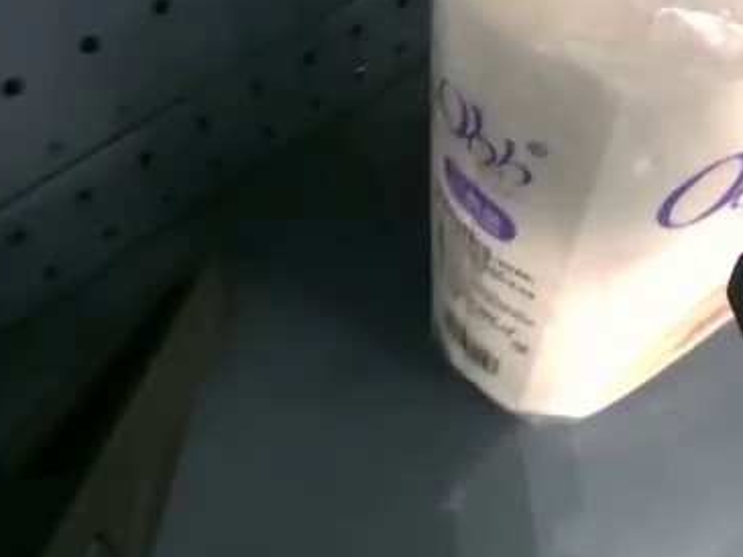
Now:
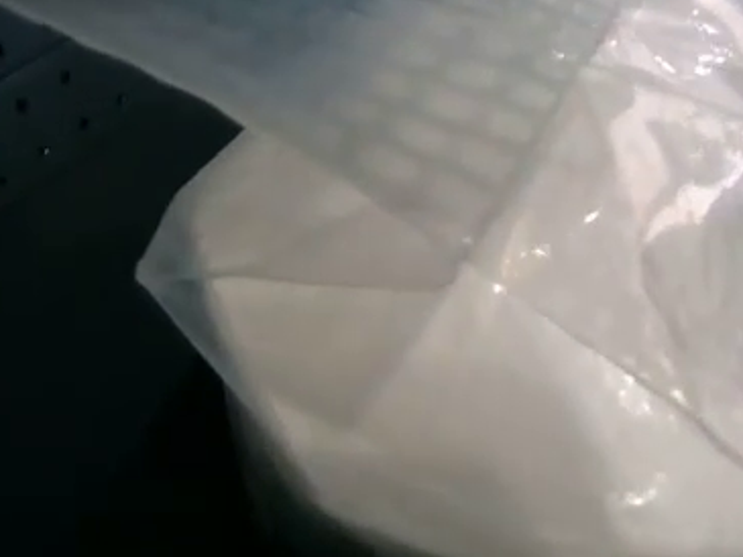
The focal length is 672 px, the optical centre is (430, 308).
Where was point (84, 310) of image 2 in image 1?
hidden
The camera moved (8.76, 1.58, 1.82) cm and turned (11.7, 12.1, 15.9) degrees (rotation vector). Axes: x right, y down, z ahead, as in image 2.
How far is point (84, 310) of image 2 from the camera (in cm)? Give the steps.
Match in image 1: hidden, so can't triangulate
Estimated depth ≈ 26.8 cm
